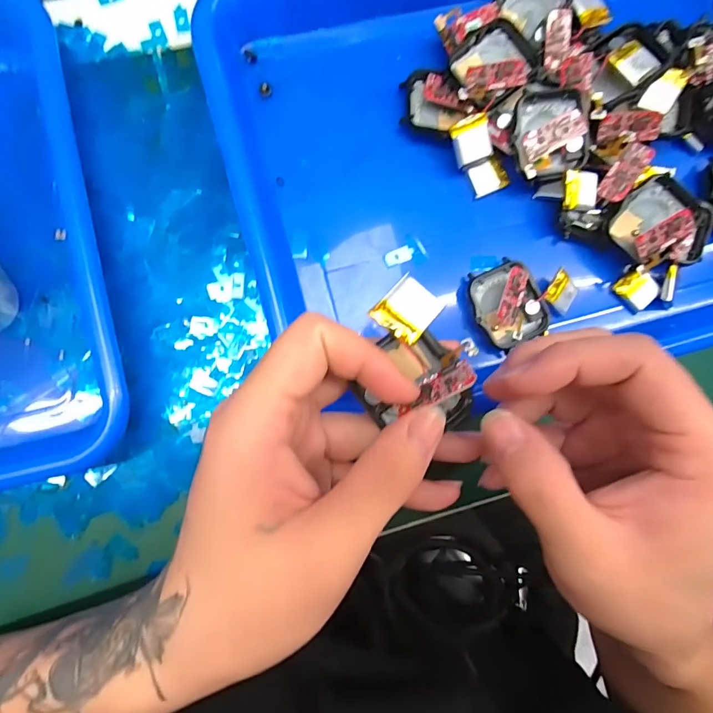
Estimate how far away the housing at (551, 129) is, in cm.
22.6
